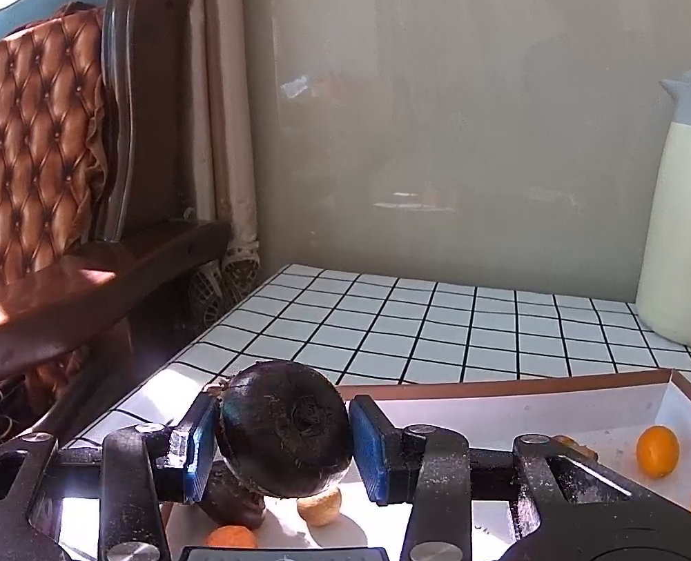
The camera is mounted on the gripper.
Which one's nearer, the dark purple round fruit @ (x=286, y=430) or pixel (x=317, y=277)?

the dark purple round fruit @ (x=286, y=430)

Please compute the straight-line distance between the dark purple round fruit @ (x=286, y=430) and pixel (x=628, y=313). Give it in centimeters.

~51.8 centimeters

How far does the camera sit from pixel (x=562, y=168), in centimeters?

~55.8 centimeters

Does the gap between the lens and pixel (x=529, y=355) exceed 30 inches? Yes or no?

no

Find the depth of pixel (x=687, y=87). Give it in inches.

~15.6 inches

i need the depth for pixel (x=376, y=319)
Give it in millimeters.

~513 millimeters

